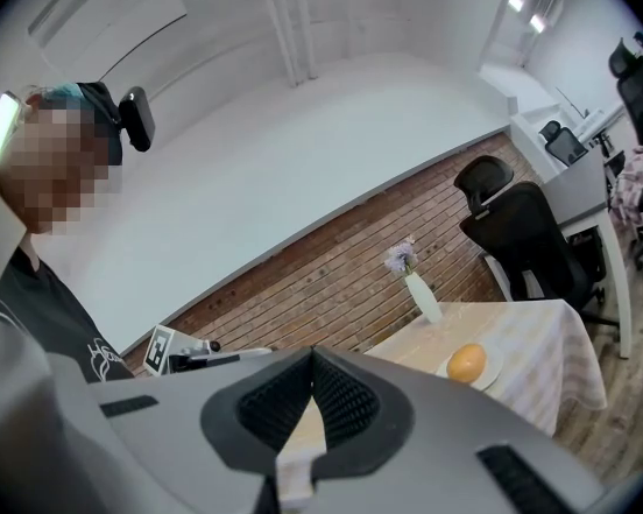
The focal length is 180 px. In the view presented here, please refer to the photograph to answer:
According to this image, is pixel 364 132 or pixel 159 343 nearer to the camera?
pixel 159 343

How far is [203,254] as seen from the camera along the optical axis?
37.83 inches

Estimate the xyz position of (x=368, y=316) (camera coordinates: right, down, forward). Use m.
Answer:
(0.262, 0.327, 0.929)

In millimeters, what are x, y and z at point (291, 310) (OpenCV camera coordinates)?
(-168, 306, 966)

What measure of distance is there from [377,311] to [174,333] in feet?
3.06

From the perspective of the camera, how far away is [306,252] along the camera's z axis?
3.403 feet

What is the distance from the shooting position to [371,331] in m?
0.91

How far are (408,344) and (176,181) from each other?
6.138 feet

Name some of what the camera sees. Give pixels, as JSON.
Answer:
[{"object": "chair", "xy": [530, 241]}]

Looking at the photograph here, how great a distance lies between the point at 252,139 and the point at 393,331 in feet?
5.31

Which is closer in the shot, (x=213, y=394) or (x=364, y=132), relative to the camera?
(x=213, y=394)

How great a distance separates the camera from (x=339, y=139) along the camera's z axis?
107.4cm

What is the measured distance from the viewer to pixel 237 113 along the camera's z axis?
4.090ft

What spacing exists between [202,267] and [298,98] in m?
1.57

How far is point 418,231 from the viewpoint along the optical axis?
102.0 centimetres

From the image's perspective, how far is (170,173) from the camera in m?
1.16

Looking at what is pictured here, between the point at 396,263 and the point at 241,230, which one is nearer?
the point at 396,263

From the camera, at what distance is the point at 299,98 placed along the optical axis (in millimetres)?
1224
